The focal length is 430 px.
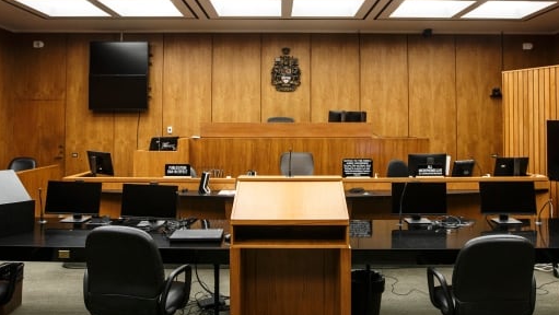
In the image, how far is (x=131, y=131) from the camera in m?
8.71

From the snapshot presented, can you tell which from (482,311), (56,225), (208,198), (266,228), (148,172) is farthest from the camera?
(148,172)

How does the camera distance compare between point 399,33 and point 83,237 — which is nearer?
point 83,237

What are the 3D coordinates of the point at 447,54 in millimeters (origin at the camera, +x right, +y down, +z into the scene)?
(3377, -2075, 8554)

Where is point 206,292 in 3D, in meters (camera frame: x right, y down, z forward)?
(-0.72, 1.33, 4.31)

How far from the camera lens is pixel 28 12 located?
7.13 metres

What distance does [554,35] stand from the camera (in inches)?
334

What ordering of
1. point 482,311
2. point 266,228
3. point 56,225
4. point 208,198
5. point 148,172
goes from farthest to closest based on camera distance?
point 148,172 → point 208,198 → point 56,225 → point 266,228 → point 482,311

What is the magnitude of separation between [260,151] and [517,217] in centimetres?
336

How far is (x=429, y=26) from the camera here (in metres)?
7.96

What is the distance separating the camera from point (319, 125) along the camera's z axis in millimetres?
6231

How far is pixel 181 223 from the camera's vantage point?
12.2 ft

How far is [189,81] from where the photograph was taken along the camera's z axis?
8646 mm

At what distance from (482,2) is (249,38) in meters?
4.27

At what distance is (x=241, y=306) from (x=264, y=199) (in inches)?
30.2

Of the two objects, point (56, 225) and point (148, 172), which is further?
point (148, 172)

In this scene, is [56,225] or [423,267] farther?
[423,267]

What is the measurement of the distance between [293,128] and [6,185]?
371 cm

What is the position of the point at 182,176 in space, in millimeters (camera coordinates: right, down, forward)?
(-1183, 230, 5260)

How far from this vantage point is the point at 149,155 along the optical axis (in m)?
6.06

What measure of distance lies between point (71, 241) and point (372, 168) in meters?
3.65

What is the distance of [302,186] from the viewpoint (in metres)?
3.17

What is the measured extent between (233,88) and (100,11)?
2756 millimetres
